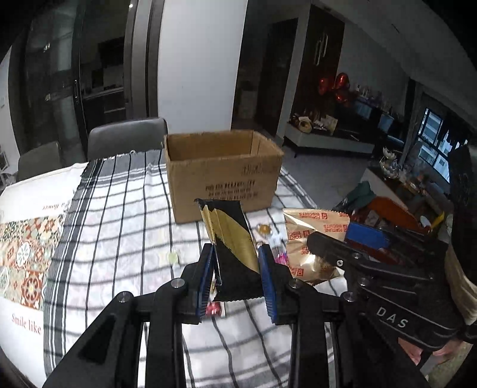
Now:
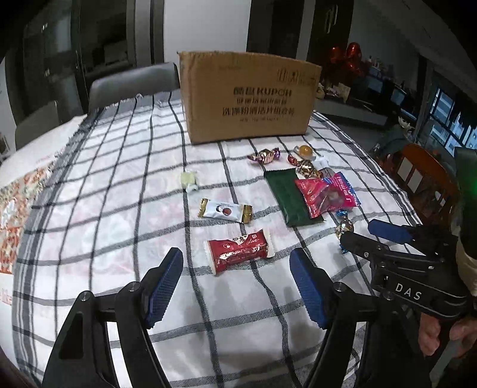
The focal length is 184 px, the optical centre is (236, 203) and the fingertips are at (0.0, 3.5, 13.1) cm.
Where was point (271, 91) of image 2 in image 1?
[236, 184]
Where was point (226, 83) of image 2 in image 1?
[199, 183]
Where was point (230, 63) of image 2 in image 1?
[201, 168]
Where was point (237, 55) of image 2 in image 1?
[207, 161]
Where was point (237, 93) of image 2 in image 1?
[208, 190]
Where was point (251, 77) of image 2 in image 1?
[220, 176]
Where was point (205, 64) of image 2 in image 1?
[182, 170]
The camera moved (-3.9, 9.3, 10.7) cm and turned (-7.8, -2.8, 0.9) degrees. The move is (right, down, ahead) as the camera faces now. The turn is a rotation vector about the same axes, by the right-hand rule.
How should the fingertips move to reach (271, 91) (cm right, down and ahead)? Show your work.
In image 1: (236, 184)
Lens distortion: too large to triangulate
Depth ≈ 25.5 cm
Right of the camera ≈ 5.7 cm
Down from the camera ≈ -18.1 cm
Offset = (right, down, depth) - fingertips = (5.7, -18.1, 25.5) - (0.0, 3.5, 13.1) = (5.7, -21.6, 12.4) cm
Between the fingers? no
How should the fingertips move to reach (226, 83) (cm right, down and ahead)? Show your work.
In image 1: (199, 183)
Lens distortion: too large to triangulate
Depth ≈ 22.6 cm
Right of the camera ≈ -1.4 cm
Down from the camera ≈ -17.4 cm
Offset = (right, down, depth) - fingertips = (-1.4, -17.4, 22.6) - (0.0, 3.5, 13.1) = (-1.4, -20.9, 9.5) cm
Between the fingers? no
